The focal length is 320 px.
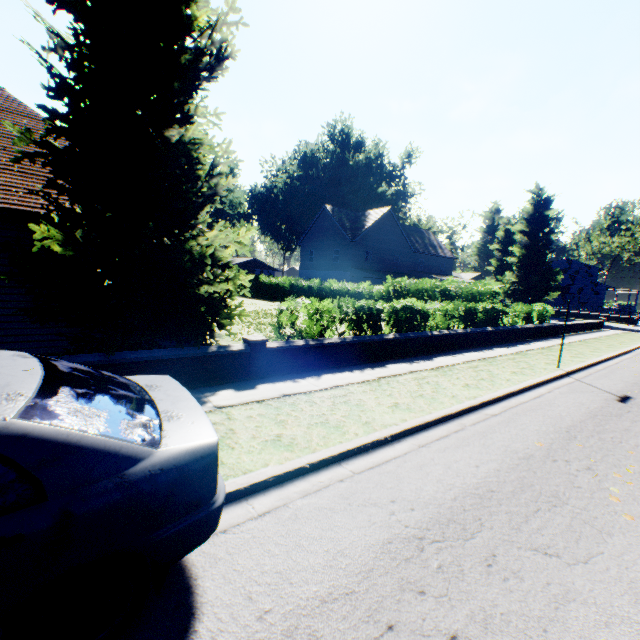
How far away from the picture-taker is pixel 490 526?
10.9 ft

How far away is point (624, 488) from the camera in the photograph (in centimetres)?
415

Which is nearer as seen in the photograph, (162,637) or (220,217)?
(162,637)

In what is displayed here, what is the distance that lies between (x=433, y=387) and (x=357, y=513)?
4.68m

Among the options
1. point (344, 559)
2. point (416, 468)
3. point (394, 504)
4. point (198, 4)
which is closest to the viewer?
point (344, 559)

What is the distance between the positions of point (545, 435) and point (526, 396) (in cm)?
233

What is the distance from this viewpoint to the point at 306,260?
41.9 m

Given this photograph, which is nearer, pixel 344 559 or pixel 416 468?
pixel 344 559

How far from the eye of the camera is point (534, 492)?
155 inches

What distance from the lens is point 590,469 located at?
4559 millimetres

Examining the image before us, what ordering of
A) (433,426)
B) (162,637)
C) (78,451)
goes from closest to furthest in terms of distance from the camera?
(78,451) < (162,637) < (433,426)

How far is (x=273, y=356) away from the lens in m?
7.53

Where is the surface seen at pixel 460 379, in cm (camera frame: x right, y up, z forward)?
(364, -154, 828)

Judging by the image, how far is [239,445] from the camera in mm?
4320

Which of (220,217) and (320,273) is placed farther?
(220,217)

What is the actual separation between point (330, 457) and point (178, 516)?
7.82 ft

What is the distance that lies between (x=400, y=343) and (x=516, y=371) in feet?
11.3

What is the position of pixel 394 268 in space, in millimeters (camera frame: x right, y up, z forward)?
(9225, 6377, 39625)

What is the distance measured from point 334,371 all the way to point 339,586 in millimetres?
5709

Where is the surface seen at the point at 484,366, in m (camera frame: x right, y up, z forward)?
(5.09, -1.44, 9.91)

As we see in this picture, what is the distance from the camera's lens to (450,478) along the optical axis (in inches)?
162

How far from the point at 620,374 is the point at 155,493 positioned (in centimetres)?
1405

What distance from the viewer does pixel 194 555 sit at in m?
2.74
